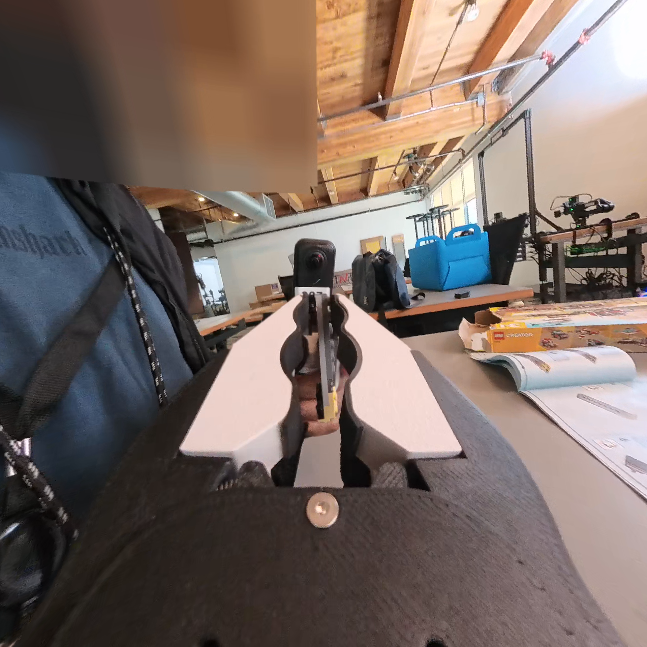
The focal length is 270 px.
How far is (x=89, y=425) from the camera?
0.586ft

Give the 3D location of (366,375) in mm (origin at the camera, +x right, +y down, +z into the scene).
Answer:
(14, 16, 86)

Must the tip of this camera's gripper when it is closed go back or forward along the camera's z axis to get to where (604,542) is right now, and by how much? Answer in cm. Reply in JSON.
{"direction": "forward", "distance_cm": 2.0}

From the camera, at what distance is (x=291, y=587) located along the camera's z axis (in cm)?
4.2

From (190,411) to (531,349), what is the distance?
0.560m

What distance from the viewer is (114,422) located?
19.1cm

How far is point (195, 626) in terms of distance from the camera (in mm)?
38

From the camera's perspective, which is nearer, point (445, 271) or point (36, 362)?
point (36, 362)

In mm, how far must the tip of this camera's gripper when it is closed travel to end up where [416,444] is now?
100

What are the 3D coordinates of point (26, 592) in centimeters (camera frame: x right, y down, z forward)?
(-13.7, 12.4, 12.5)

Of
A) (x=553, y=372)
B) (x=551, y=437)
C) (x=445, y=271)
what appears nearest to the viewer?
(x=551, y=437)

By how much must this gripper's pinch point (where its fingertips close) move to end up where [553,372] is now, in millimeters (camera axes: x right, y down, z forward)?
(291, 76, 189)

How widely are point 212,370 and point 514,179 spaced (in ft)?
17.985

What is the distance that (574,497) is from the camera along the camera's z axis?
0.205m

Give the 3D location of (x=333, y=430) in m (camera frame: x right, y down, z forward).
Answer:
(0.010, 0.104, 0.264)

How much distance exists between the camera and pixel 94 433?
0.179 metres

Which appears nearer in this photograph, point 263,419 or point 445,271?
point 263,419

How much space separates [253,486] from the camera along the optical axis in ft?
0.186

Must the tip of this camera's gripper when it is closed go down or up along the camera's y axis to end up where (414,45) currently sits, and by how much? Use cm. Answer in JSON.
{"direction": "up", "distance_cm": 294.1}

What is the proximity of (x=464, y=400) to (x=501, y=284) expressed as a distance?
1.570 meters

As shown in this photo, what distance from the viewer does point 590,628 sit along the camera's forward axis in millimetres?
41

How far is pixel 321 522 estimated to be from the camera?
0.053 metres

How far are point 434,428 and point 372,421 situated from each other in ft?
0.053

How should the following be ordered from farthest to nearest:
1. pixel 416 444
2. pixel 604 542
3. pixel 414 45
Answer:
pixel 414 45 → pixel 604 542 → pixel 416 444

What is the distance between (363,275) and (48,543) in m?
1.267

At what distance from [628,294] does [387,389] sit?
10.341 feet

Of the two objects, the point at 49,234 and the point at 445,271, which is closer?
the point at 49,234
